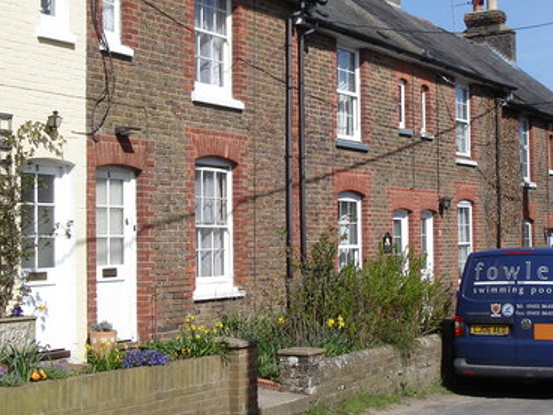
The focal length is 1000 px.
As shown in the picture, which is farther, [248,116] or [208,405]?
[248,116]

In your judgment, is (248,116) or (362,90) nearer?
(248,116)

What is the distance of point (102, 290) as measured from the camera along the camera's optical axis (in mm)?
12408

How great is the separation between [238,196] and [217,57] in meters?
2.05

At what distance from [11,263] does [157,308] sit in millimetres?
2709

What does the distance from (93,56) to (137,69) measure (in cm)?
81

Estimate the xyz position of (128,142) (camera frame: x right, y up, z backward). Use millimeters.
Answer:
(-1857, 820, -12511)

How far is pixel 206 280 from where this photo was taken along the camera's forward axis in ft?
46.8

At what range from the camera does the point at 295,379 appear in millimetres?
11747

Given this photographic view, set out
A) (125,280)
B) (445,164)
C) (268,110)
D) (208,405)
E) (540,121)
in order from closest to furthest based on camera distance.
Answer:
1. (208,405)
2. (125,280)
3. (268,110)
4. (445,164)
5. (540,121)

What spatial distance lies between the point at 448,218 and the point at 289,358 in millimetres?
10736

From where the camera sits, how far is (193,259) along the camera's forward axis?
1370 centimetres

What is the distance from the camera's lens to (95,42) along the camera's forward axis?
12.1m

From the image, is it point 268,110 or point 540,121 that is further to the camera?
point 540,121

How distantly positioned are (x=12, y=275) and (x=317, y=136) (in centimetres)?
713

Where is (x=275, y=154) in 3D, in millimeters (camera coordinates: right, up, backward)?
(-12, 830, -15520)

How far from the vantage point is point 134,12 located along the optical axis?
41.8 feet

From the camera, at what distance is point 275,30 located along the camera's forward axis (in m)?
15.6

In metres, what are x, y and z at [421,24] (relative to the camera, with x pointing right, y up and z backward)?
(3.86, 4.86, -26.52)

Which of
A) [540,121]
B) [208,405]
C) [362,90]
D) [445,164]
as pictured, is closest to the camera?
[208,405]

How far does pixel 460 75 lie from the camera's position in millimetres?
22333

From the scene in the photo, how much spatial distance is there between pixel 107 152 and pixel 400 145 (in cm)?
870

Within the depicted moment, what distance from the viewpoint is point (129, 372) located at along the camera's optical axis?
935cm
